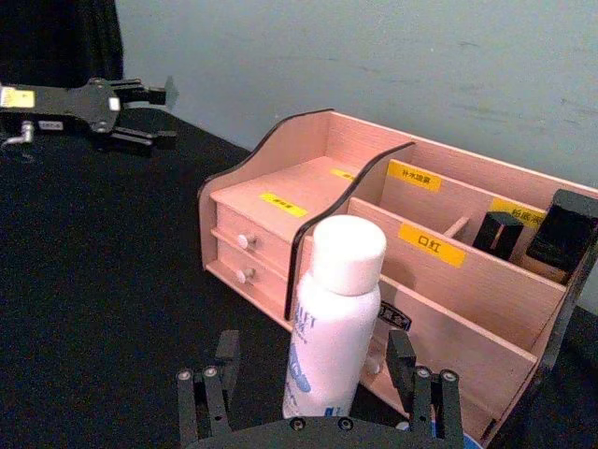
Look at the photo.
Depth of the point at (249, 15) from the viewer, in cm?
58.0
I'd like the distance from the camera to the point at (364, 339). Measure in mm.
192
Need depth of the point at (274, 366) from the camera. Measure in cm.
28.2
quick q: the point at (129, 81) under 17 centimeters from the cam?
No.
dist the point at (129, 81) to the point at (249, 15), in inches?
10.8
